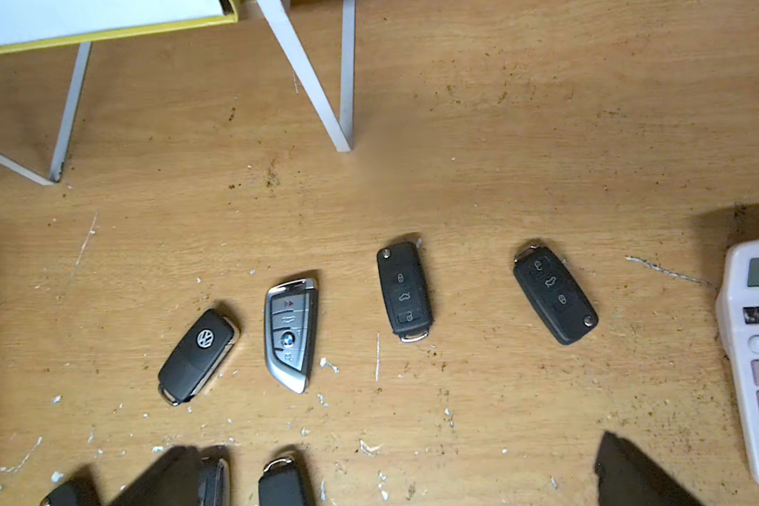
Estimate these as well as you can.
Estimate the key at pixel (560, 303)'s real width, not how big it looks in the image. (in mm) 34 millimetres
